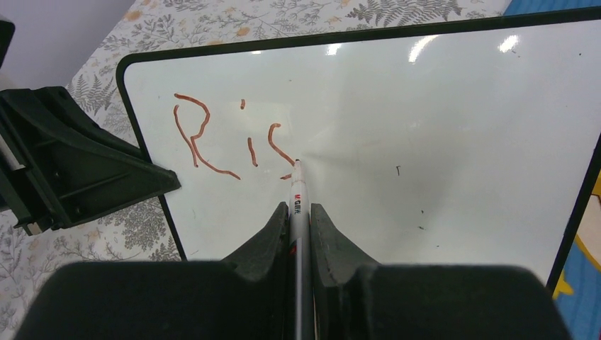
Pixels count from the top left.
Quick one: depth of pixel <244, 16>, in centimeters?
50.1 cm
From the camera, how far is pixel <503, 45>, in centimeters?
15.9 cm
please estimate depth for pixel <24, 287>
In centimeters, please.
36.6 cm
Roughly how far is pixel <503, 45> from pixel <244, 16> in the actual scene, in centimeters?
44.2 cm
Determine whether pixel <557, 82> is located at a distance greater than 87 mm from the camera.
Yes
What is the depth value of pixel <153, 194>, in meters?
0.240 m
